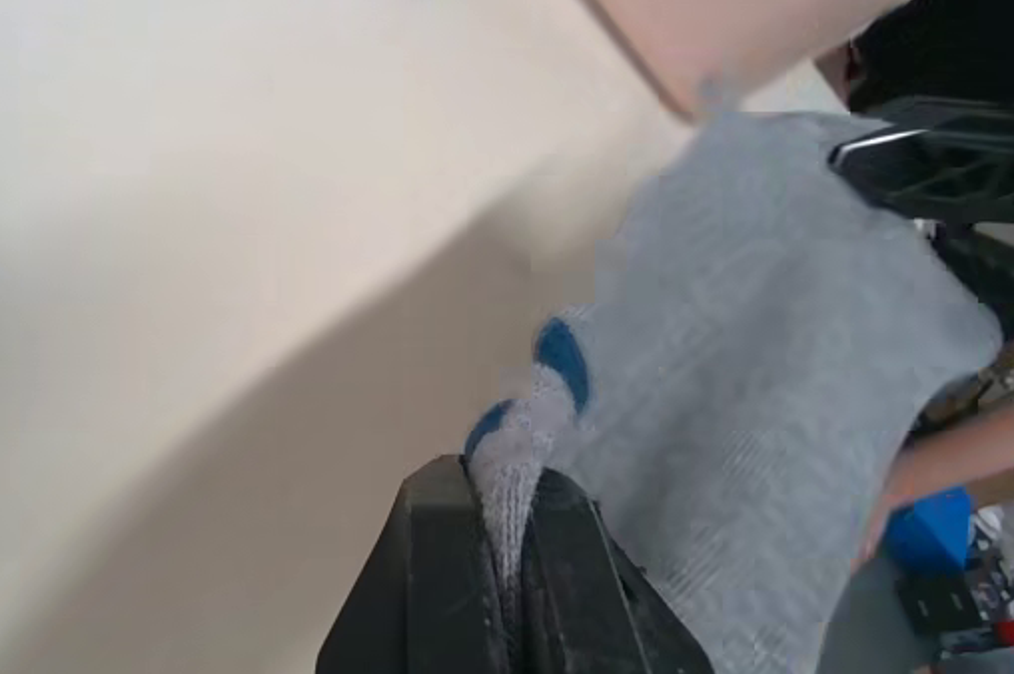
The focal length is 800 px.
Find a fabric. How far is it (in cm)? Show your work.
Pixel: (751, 363)
Opposite edges: (579, 308), (882, 485)
Apparent size = sqrt((882 - 579)**2 + (485 - 308)**2) = 351 px
True size ~ 6.0 cm
Distance from the camera = focal length * true size / apparent size = 800 * 6.0 / 351 = 13.7 cm
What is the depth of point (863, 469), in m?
0.13
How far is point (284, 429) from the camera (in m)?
0.17
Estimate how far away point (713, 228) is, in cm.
15.3
